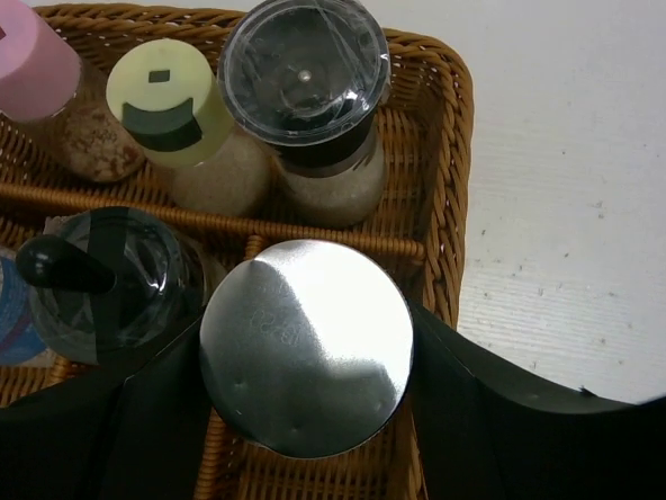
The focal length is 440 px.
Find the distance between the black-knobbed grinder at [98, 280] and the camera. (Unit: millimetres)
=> 151 mm
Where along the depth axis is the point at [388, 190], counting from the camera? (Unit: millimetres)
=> 284 mm
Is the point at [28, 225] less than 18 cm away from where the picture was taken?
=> nope
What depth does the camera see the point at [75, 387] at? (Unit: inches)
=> 3.1 in
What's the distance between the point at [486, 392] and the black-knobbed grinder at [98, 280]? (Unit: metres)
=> 0.133 m
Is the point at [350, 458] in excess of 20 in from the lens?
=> nope
